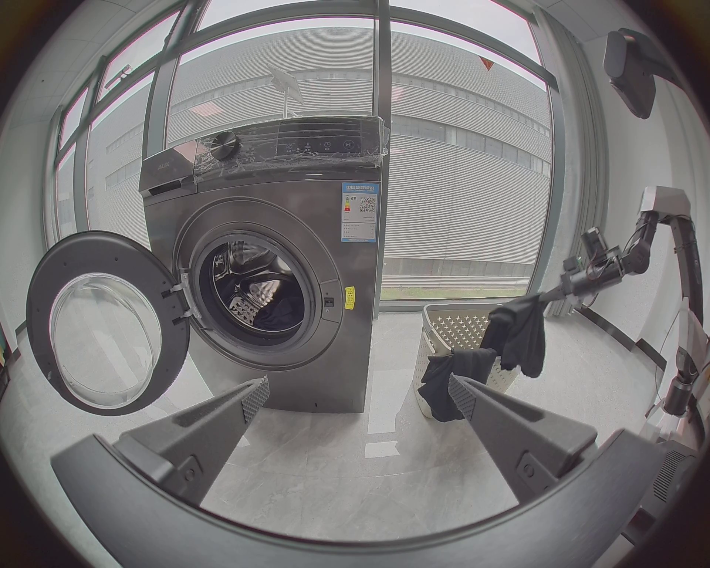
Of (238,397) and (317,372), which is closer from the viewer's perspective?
(238,397)

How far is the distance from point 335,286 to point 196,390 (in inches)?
31.14

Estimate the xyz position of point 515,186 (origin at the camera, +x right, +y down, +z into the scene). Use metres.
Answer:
(1.119, -0.672, 1.006)

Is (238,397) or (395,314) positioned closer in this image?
(238,397)

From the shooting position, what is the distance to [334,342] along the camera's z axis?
45.8 cm

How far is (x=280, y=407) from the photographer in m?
0.58

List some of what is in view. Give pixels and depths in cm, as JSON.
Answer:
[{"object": "dark cloth", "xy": [285, 311], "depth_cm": 60.7}]

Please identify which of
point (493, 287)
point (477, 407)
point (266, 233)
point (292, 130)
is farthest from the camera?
point (493, 287)

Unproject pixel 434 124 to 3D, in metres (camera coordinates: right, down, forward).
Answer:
(0.453, -0.901, 0.849)

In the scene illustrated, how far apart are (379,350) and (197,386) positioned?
86.5cm

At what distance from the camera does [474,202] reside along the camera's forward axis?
105.6 centimetres

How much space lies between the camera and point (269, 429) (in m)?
0.52

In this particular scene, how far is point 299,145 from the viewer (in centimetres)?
28.3

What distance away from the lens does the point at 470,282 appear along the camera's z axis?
1306 millimetres

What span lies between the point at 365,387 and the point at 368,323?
0.798 ft

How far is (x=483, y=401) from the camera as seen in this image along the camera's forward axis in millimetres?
66

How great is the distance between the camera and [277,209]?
336 mm

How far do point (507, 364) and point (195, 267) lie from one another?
2.738 feet
